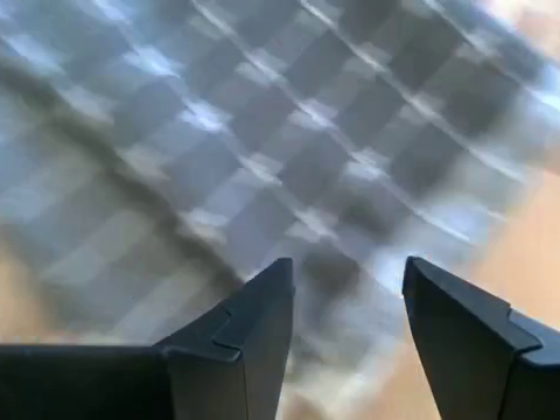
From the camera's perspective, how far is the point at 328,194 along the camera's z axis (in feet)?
0.517

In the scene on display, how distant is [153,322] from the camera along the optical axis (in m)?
0.143

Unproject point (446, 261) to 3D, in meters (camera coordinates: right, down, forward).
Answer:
(0.071, 0.022, 0.156)

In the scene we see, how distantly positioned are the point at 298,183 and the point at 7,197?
0.113m

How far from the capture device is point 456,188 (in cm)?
16.2

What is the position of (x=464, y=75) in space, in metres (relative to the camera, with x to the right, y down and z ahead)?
(0.087, -0.064, 0.172)

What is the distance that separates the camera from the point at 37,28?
0.164 meters

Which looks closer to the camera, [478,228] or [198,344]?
[198,344]

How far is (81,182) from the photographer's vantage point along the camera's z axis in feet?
0.503

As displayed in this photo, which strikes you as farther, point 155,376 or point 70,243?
point 70,243

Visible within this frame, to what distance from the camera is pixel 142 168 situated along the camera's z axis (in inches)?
6.04

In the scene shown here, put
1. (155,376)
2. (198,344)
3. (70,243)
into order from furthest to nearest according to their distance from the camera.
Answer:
(70,243)
(198,344)
(155,376)

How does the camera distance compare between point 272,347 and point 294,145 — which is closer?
point 272,347

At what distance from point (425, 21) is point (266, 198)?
0.115 meters

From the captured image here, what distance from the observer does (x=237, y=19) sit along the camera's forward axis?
17.0cm

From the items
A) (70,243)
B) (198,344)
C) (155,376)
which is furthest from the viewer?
(70,243)

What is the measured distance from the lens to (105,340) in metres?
0.142

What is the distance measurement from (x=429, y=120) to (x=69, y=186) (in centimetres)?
15.4

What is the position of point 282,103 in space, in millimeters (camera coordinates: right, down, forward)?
(2, -46, 164)

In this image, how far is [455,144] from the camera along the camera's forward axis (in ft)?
0.544

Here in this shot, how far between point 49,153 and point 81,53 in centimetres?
4.5

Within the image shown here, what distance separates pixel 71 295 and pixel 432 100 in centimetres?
17.0
